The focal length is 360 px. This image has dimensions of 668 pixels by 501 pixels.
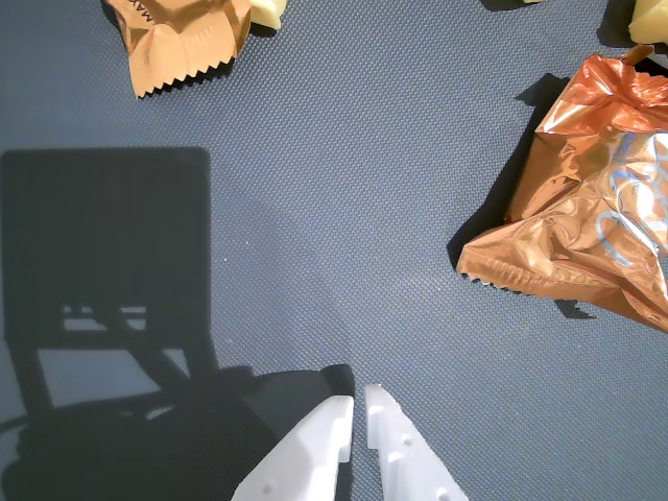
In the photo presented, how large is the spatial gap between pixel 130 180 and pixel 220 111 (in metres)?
0.031

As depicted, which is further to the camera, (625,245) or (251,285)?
(251,285)

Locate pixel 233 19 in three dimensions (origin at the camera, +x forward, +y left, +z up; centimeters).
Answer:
(8.4, 1.7, 5.9)

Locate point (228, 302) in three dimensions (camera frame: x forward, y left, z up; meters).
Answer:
(0.102, 0.022, -0.008)

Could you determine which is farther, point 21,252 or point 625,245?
point 21,252

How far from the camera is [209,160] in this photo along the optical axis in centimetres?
10.0

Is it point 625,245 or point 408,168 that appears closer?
point 625,245

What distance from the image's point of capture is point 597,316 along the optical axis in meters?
0.098

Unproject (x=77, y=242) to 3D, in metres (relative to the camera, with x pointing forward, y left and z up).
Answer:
(0.102, 0.064, 0.009)

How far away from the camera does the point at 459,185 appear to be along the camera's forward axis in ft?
0.321

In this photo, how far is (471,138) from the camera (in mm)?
97

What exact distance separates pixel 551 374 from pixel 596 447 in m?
0.023

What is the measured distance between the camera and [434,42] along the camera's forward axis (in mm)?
96

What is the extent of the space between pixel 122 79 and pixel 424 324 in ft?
0.350

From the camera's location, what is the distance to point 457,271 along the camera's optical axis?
0.324ft

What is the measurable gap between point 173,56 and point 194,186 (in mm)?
31

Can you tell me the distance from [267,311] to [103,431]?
0.193ft

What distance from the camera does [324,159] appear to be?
0.099 metres

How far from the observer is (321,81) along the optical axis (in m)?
0.098

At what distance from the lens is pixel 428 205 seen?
0.098 metres

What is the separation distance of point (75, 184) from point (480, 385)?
4.91 inches
